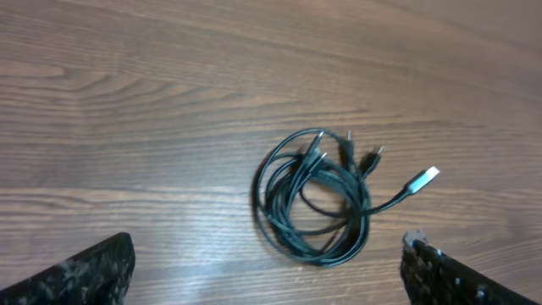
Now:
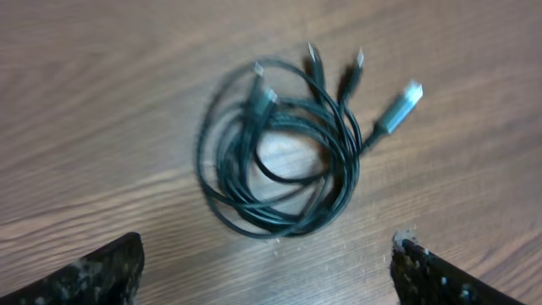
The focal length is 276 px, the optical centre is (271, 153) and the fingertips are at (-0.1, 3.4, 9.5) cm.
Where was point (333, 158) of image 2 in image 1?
[352, 213]
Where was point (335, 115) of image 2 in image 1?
[359, 183]
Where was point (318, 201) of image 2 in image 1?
[336, 244]
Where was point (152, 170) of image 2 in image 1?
[216, 182]
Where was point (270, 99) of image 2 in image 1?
[319, 156]
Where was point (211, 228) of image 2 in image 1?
[251, 242]
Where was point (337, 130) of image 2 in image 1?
[358, 194]
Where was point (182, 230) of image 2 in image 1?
[229, 237]
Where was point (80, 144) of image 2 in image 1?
[168, 144]
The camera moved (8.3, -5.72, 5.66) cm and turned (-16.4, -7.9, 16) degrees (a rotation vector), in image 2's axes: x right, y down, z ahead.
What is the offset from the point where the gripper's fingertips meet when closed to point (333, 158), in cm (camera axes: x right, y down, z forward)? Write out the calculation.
Same point in image 1: (352, 213)
Lens distortion: small
With the camera's turn undone = (352, 213) rotated by (16.4, 7.9, -16) degrees = (397, 104)
Disparity in x = 397 - 333 = 64 px
Pixels from centre = 397 - 271 = 126 px
Depth = (focal length × move right - pixels from centre × move ahead) / disparity = (276 × 8.3 - 126 × 5.66) / 64 = (2290.8 - 713.16) / 64 = 1577.64 / 64 = 24.7 cm
Right of the camera = (x - centre x) × depth / focal length = (333 - 271) × 24.7 / 276 = 5.5 cm
Down from the camera = (y - centre y) × depth / focal length = (158 - 153) × 24.7 / 276 = 0.4 cm
From the fingertips = (right, down, depth) - fingertips = (5.5, 0.4, 24.7) - (-0.1, 3.4, 9.5) = (5.6, -3.0, 15.2) cm
Between the fingers? no
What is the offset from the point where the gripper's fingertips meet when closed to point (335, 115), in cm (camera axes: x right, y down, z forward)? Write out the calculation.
Same point in image 1: (359, 183)
Lens distortion: small
With the camera's turn undone = (359, 183) rotated by (16.4, 7.9, -16) degrees = (399, 70)
Disparity in x = 399 - 335 = 64 px
Pixels from centre = 399 - 271 = 128 px
Depth = (focal length × move right - pixels from centre × move ahead) / disparity = (276 × 8.3 - 128 × 5.66) / 64 = (2290.8 - 724.48) / 64 = 1566.32 / 64 = 24.5 cm
Right of the camera = (x - centre x) × depth / focal length = (335 - 271) × 24.5 / 276 = 5.7 cm
Down from the camera = (y - centre y) × depth / focal length = (115 - 153) × 24.5 / 276 = -3.4 cm
From the fingertips = (right, down, depth) - fingertips = (5.7, -3.4, 24.5) - (-0.1, 3.4, 9.5) = (5.8, -6.8, 15.0) cm
Between the fingers? no
